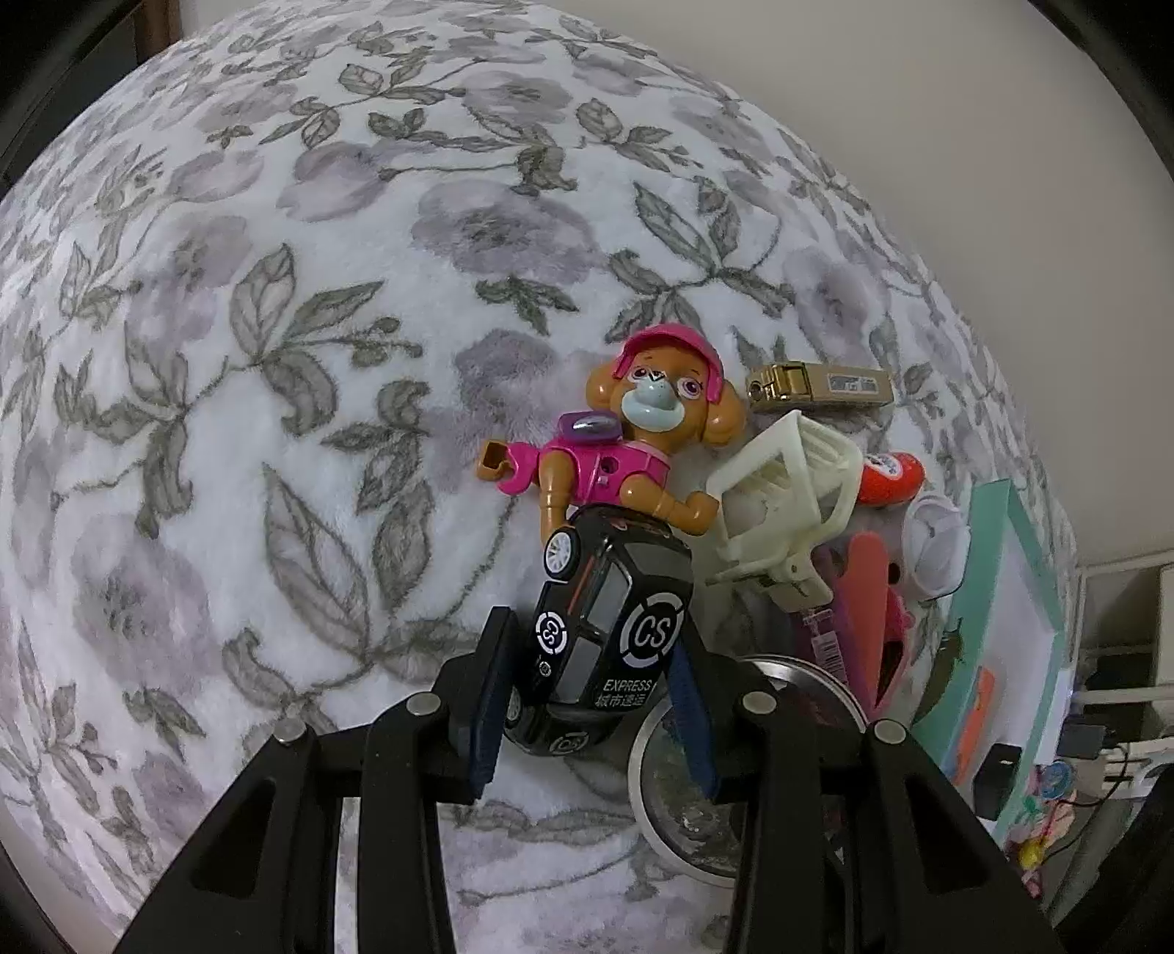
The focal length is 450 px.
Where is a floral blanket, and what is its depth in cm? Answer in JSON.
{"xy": [336, 246], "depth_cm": 12.8}
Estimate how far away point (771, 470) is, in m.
0.121
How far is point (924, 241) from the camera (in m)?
0.261
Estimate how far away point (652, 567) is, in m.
0.095
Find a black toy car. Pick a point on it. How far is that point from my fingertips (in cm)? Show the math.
Where the fingertips would meet: at (584, 622), depth ≈ 13.1 cm
Black toy car: at (613, 604), depth ≈ 9.3 cm
Ahead = object depth − fingertip depth = 9.3 − 13.1 = -3.8 cm
Right of the fingertips ≈ 0.6 cm
Down from the fingertips ≈ -1.4 cm
Total distance = √(ahead² + right² + down²) = √((-3.8)² + 0.6² + (-1.4)²) = 4.1 cm
